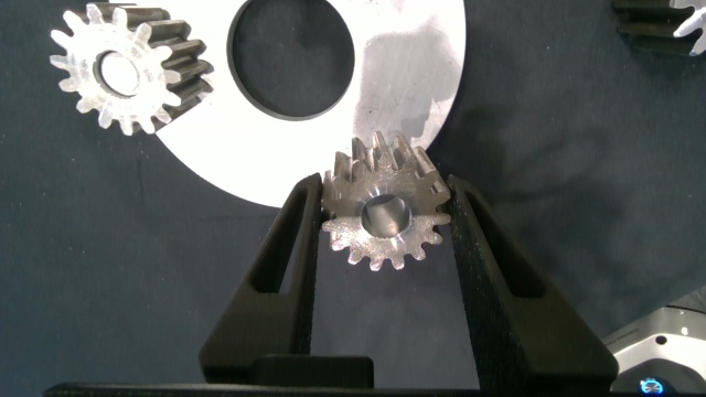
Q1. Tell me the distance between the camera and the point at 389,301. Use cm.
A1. 21.1

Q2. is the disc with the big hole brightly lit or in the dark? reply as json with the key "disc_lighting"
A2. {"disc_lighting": "brightly lit"}

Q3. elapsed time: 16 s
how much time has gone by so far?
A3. 16 seconds have gone by.

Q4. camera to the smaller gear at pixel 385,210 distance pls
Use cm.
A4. 11.7

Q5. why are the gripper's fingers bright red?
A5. they're not, they're black

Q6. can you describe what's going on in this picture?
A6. a black two-fingered gripper has a metal gear between its fingers, above a dark surface. behind it there's a flat silver disc with a round hole, another gear at the upper left and part of one at the top right. a bit of a white device with a blue light shows in the lower right corner.

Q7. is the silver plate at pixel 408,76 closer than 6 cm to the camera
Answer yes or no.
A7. no

